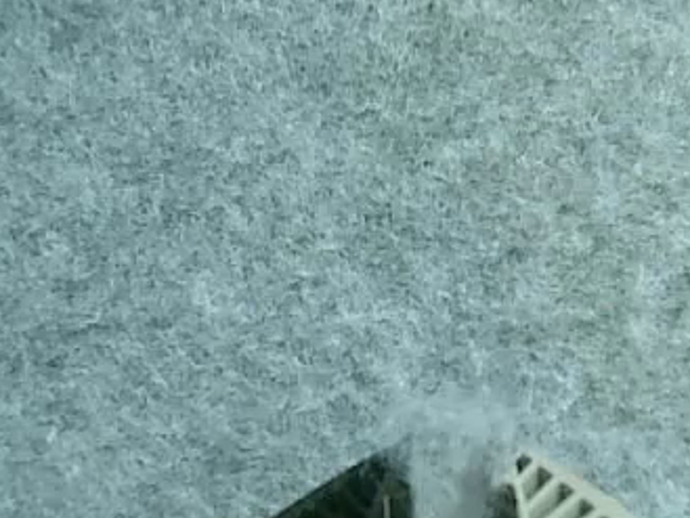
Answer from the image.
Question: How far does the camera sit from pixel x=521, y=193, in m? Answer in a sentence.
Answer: The camera is 0.153 m from pixel x=521, y=193.

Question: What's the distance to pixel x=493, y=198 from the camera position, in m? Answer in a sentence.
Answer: Its depth is about 0.154 m.

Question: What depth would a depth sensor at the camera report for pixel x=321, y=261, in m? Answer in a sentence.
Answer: The depth is 0.158 m.

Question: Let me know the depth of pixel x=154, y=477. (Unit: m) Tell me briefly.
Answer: 0.159 m, roughly.

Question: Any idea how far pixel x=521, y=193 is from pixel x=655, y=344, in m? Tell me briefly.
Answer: Just about 0.033 m.

